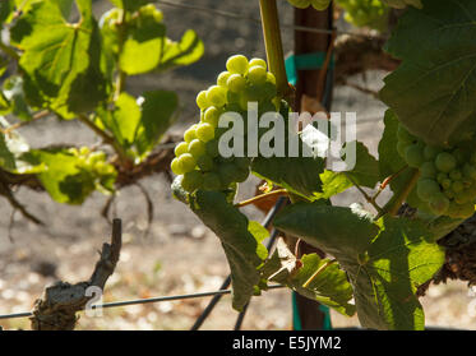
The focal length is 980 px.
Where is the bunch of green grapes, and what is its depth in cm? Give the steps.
Position in the image: (209, 133)
Endpoints: (189, 192), (257, 59)
Size in pixels = √((257 - 189)² + (192 - 59)²) = 149 px
True size ≈ 9.7 cm
Distance from the camera = focal length · true size / size in pixels = 980 · 9.7 / 149 = 63.8 cm
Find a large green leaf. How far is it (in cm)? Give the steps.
Position in the image: (371, 259)
Endpoints: (296, 204), (424, 322)
Size in pixels = √((424 - 296)² + (322 - 204)²) = 174 px
True size ≈ 11.8 cm
Distance from the camera = focal length · true size / size in pixels = 980 · 11.8 / 174 = 66.5 cm
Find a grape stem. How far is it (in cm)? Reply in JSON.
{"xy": [273, 40], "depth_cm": 65.9}
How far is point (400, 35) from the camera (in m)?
0.61
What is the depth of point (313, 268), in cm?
70.5
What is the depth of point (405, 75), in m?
0.61
